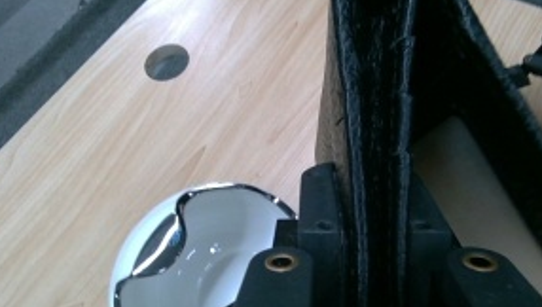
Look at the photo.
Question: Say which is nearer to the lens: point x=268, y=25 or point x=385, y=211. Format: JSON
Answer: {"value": "point x=385, y=211"}

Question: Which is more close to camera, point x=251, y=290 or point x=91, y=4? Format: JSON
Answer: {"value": "point x=251, y=290"}

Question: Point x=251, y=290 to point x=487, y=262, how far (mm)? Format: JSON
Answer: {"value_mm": 42}

